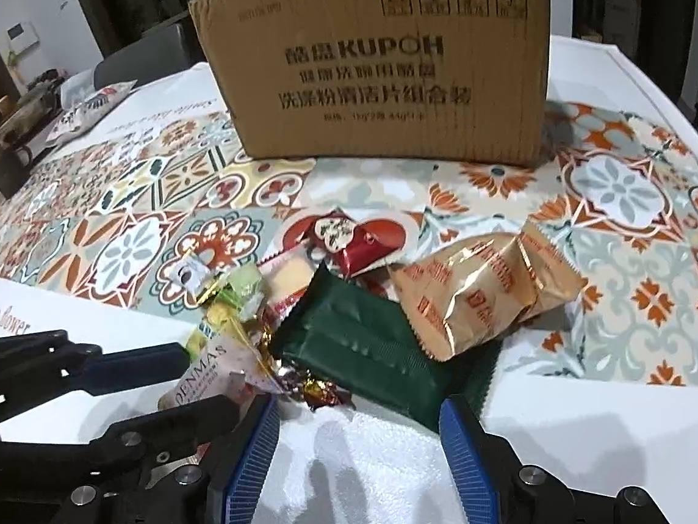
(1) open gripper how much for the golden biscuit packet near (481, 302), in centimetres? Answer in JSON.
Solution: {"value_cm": 4.5}
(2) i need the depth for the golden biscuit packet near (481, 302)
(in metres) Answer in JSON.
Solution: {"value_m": 0.144}
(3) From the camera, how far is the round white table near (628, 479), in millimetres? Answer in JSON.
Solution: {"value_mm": 116}
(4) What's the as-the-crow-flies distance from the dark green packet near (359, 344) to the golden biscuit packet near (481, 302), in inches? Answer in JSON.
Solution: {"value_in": 2.1}
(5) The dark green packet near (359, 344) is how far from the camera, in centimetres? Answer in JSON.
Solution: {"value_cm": 15.4}
